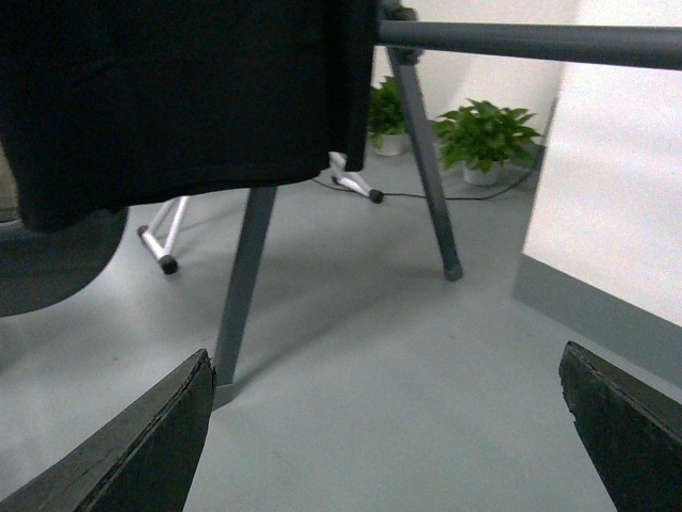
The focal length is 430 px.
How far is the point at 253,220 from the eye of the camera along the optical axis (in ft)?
1.934

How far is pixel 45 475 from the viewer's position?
6.2cm

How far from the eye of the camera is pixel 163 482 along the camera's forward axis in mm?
78

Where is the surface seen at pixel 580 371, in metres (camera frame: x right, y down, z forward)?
(0.052, 0.024, 0.092)

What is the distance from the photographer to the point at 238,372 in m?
0.842

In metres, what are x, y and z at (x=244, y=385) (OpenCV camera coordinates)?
(-0.187, 0.240, 0.819)

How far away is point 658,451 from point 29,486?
10.0 cm

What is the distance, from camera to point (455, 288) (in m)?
1.082

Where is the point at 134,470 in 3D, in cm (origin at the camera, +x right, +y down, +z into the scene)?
(-3.4, 3.4, 6.9)

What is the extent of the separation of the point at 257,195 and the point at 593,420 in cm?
53.5

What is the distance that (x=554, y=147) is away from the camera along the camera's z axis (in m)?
0.788

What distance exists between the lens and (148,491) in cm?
7.3

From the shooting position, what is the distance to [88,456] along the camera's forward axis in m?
0.068

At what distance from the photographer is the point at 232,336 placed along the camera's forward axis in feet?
2.267
